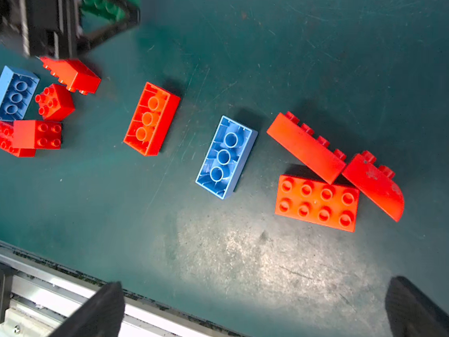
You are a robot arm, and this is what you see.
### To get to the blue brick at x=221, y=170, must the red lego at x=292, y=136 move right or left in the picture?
left

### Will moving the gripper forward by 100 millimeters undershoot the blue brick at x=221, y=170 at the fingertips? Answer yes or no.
yes

